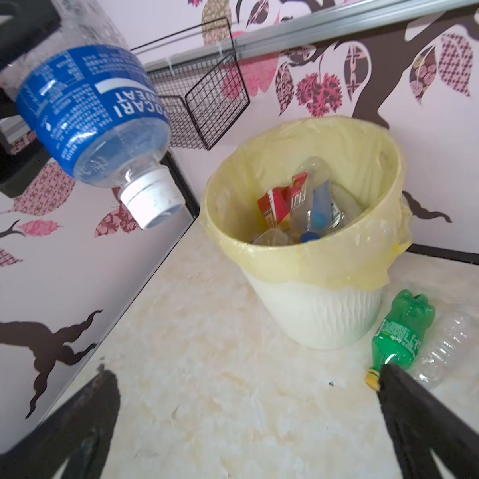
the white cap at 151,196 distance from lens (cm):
15.5
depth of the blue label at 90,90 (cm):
13.1
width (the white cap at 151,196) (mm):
30
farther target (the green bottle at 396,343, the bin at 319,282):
green bottle
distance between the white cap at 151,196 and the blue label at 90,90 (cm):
5.6
